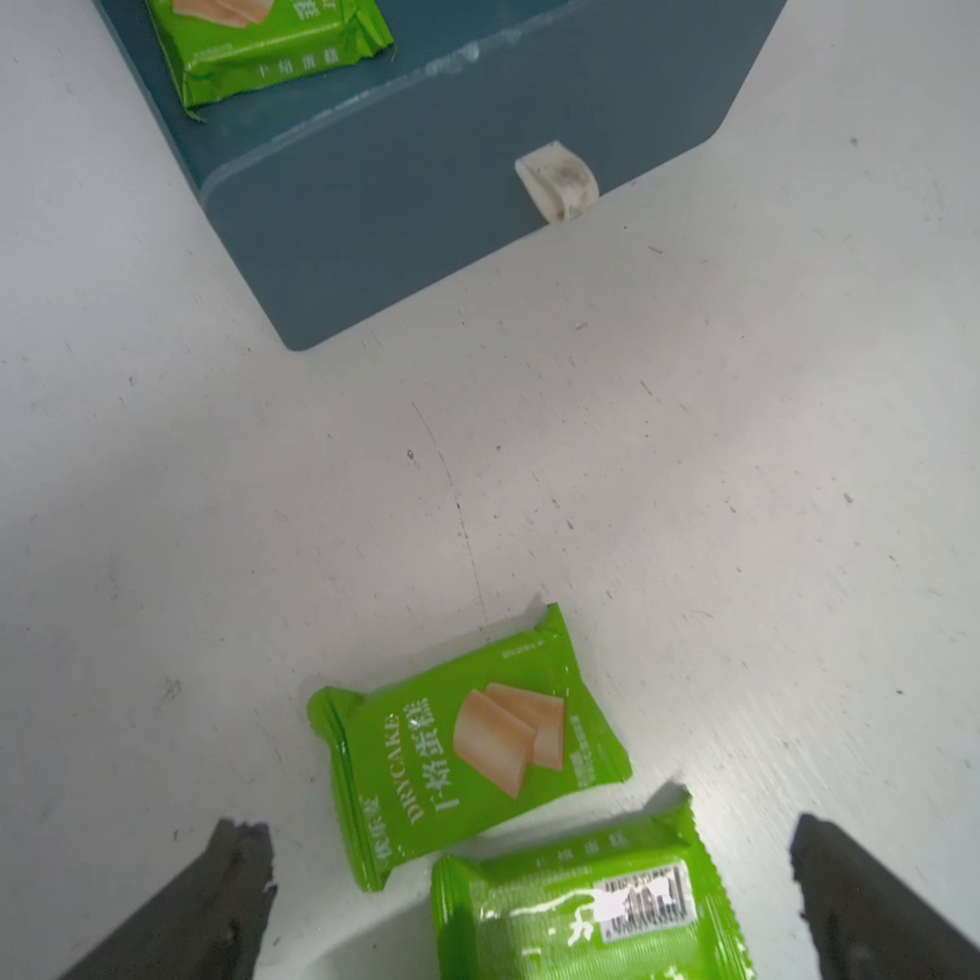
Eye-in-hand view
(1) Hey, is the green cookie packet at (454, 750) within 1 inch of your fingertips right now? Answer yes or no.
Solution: no
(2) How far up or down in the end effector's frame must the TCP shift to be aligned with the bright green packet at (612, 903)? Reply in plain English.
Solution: It's 2.6 inches down in the gripper's frame.
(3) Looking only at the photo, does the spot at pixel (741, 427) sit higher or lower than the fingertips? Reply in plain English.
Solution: The spot at pixel (741, 427) is higher in the photo.
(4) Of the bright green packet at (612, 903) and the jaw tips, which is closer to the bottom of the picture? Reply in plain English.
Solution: The bright green packet at (612, 903) is closer to the bottom edge than the jaw tips.
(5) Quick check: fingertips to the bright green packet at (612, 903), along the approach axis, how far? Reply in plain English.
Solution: It's 1.1 inches.
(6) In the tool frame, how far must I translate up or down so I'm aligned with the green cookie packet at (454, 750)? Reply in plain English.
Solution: Go 1.4 inches down.
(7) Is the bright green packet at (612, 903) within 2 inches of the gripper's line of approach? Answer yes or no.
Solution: no
